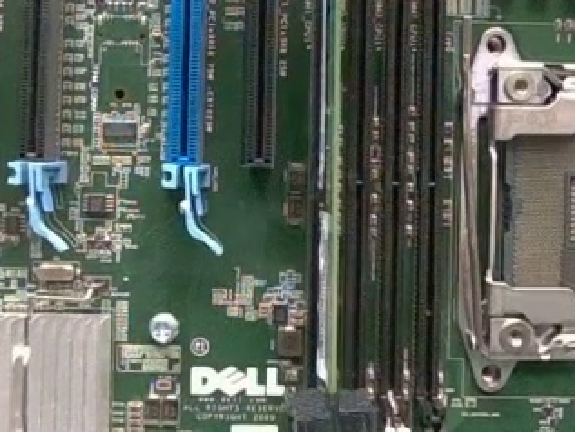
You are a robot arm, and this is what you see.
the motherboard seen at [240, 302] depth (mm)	205
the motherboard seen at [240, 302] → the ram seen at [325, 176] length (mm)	44
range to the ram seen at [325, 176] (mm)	194
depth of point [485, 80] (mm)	200
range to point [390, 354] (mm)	205
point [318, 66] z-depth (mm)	199
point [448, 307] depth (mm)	205
